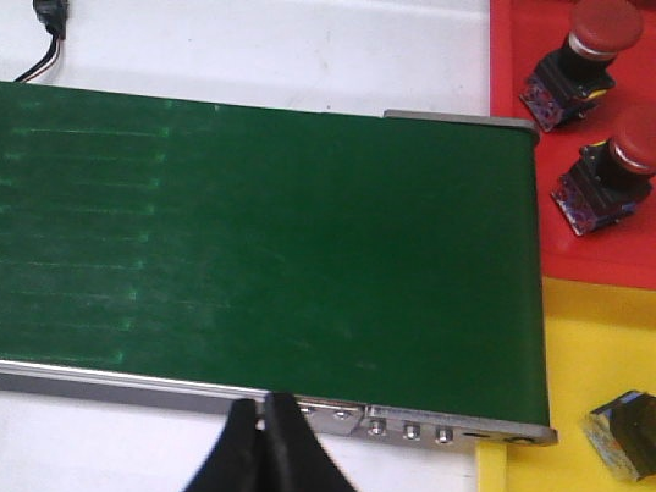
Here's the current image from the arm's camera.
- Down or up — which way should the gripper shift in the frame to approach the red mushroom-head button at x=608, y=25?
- up
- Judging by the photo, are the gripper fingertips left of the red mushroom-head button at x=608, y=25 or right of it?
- left
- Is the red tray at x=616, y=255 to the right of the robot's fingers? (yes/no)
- yes
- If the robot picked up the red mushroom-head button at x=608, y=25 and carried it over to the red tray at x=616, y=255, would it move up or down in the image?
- down
